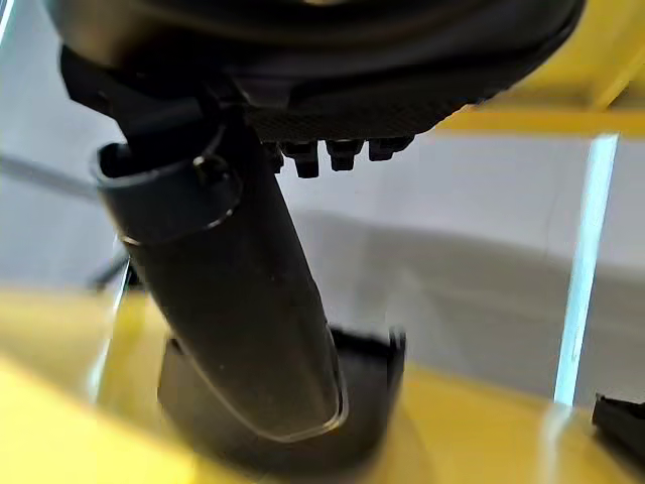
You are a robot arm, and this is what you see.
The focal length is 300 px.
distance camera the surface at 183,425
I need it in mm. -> 167 millimeters.
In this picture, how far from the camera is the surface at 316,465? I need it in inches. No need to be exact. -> 6 inches.
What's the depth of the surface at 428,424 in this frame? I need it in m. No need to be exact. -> 0.21 meters.
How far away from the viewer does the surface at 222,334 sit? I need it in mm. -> 67 millimeters.
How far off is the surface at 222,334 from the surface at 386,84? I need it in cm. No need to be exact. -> 6 centimeters.
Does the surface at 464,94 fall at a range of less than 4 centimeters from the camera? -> No.
